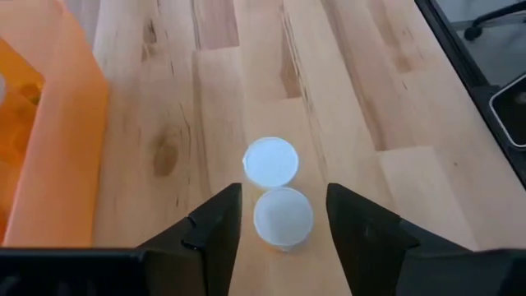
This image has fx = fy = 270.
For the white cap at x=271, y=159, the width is 27 millimeters.
